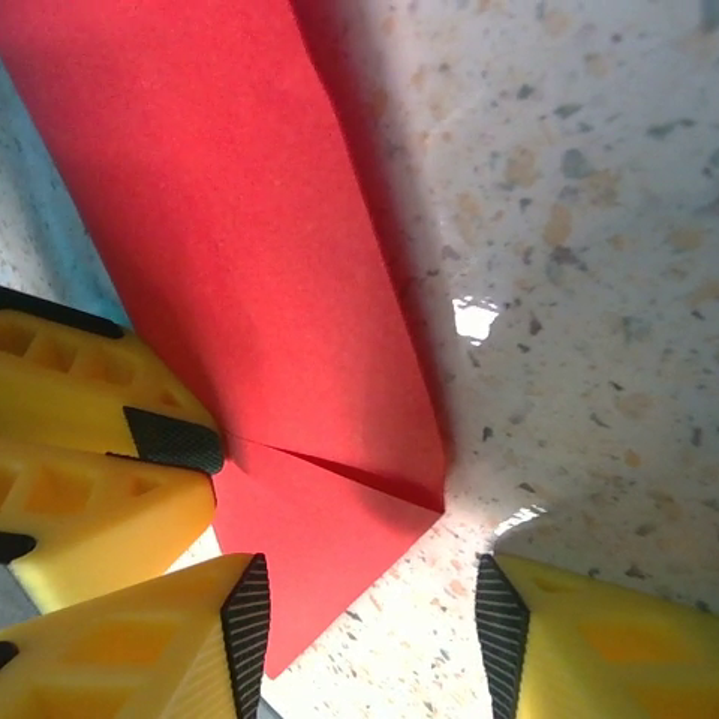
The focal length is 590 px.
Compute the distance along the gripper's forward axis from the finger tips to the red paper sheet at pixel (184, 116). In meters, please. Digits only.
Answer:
0.031
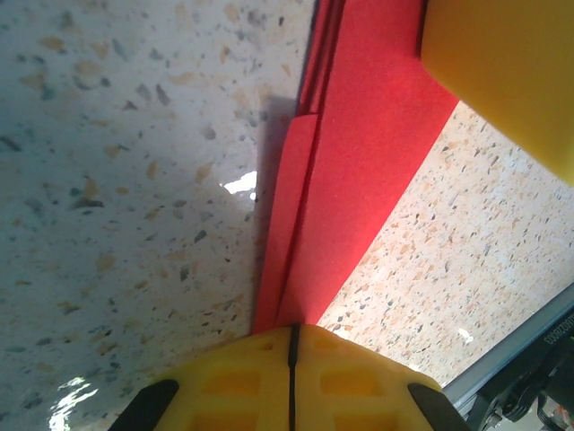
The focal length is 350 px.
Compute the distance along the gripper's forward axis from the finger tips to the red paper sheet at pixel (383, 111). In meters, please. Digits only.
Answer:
0.006
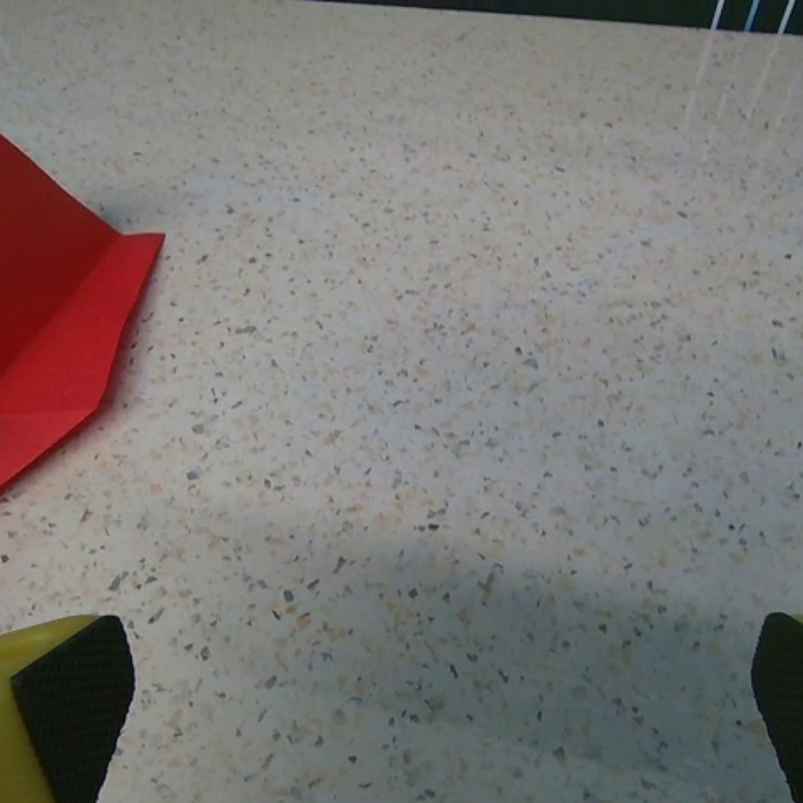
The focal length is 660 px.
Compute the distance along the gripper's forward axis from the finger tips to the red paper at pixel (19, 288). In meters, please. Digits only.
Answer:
0.154
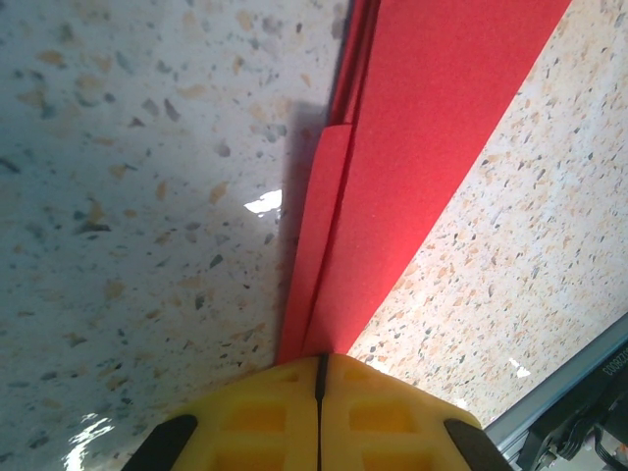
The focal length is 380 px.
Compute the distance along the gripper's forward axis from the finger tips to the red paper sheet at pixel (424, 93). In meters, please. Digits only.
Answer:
0.006
